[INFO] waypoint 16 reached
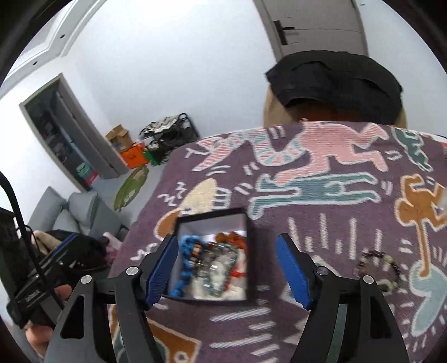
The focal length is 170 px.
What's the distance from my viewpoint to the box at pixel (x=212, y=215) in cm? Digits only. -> 22.8
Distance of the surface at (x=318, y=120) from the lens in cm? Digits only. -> 46.5
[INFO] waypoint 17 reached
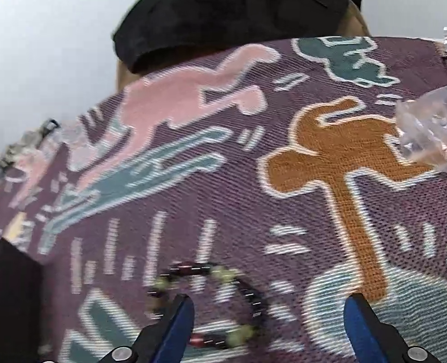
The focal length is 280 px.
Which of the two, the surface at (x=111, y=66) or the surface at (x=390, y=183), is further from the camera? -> surface at (x=111, y=66)
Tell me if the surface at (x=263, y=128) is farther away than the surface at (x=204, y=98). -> no
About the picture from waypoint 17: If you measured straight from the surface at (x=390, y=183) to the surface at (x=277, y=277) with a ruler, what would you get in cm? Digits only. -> 10.0
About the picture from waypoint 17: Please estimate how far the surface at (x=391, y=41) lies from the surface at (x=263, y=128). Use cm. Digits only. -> 23.0
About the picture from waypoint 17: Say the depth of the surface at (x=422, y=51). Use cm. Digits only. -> 26.1
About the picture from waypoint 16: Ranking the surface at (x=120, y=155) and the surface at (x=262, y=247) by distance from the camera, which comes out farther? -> surface at (x=120, y=155)
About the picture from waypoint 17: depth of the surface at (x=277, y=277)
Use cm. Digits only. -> 14.8
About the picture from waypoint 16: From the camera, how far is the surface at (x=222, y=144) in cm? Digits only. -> 40.5
